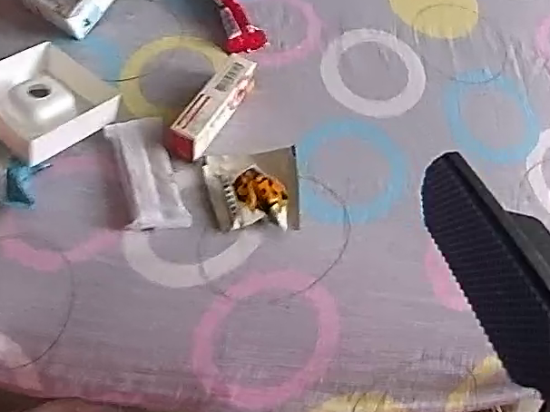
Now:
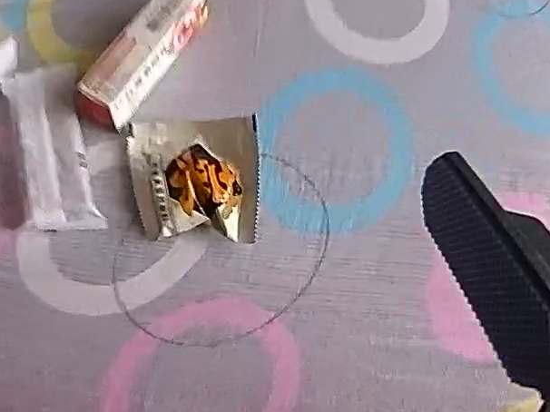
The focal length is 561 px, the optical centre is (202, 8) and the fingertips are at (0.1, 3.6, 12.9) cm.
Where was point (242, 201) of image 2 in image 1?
[289, 203]
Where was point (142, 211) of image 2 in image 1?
[217, 212]
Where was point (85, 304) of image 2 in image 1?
[178, 279]
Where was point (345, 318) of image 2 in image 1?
[368, 282]
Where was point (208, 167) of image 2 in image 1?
[263, 181]
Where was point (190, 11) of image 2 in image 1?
[244, 79]
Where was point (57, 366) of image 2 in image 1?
[156, 326]
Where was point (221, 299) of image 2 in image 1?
[278, 270]
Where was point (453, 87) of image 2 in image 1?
[430, 131]
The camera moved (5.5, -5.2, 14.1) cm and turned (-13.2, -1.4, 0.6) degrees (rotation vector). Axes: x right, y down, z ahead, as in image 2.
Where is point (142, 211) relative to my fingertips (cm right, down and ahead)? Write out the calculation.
Same point in image 1: (217, 212)
Lens distortion: small
With the camera's turn undone = (217, 212) rotated by (13.2, 1.4, -0.6) degrees = (231, 75)
Disparity in y = 75 − 211 = -136 px
Pixels from centre = 75 − 8 = 67 px
Depth = (focal length × move down − pixels from centre × move ahead) / disparity = (561 × (-5.2) − 67 × 14.1) / (-136) = (-2917.2 − 944.7) / (-136) = -3861.9 / (-136) = 28.4 cm
Right of the camera ≈ -3.2 cm
Down from the camera ≈ 10.8 cm
Offset = (right, down, depth) − fingertips = (-3.2, 10.8, 28.4) − (0.1, 3.6, 12.9) = (-3.3, 7.2, 15.5) cm
If I closed now, would that point be between the fingertips? no
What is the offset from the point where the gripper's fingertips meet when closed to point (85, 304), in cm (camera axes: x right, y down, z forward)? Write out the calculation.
Same point in image 1: (178, 279)
Lens distortion: large, but it has little effect on this depth
With the camera's turn undone = (178, 279) rotated by (13.2, 1.4, -0.6) degrees = (195, 133)
Disparity in y = 133 − 304 = -171 px
Pixels from centre = 133 − 8 = 125 px
Depth = (focal length × move down − pixels from centre × move ahead) / disparity = (561 × (-5.2) − 125 × 14.1) / (-171) = (-2917.2 − 1762.5) / (-171) = -4679.7 / (-171) = 27.4 cm
Right of the camera ≈ -6.5 cm
Down from the camera ≈ 16.4 cm
Offset = (right, down, depth) − fingertips = (-6.5, 16.4, 27.4) − (0.1, 3.6, 12.9) = (-6.6, 12.8, 14.5) cm
If I closed now, would that point be between the fingertips? no
